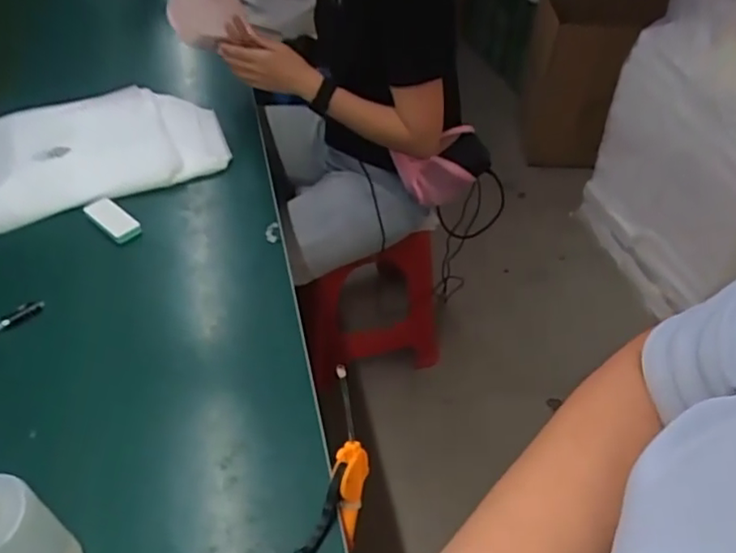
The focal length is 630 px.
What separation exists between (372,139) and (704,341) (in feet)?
2.820

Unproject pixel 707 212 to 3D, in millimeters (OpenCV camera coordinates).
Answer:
(785, -147, 1453)

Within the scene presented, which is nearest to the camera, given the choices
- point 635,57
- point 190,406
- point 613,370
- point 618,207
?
point 613,370

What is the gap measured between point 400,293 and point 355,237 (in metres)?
0.428

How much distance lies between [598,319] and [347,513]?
4.341 ft

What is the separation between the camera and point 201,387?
79.0cm

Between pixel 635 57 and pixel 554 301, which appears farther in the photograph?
pixel 554 301

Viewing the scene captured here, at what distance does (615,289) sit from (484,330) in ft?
1.484

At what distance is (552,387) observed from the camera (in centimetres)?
174.7

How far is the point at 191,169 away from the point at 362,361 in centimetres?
70.8

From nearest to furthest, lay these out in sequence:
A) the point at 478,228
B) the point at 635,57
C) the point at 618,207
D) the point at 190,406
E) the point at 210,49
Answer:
1. the point at 190,406
2. the point at 210,49
3. the point at 478,228
4. the point at 635,57
5. the point at 618,207

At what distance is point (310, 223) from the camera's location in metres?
1.158

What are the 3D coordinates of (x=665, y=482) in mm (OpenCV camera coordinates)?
(128, 89, 265)

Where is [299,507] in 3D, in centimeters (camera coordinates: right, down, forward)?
(-7.3, 24.5, 66.2)

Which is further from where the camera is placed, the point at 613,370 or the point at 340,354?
the point at 340,354

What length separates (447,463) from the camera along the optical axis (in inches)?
65.28

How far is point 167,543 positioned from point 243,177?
612mm

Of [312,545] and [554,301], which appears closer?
[312,545]

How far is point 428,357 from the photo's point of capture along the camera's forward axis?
1.661 metres

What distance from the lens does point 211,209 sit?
99.3 centimetres

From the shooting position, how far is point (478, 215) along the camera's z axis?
1.354 metres

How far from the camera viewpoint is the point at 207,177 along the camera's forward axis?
104.9 centimetres

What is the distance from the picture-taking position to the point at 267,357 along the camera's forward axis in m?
0.836
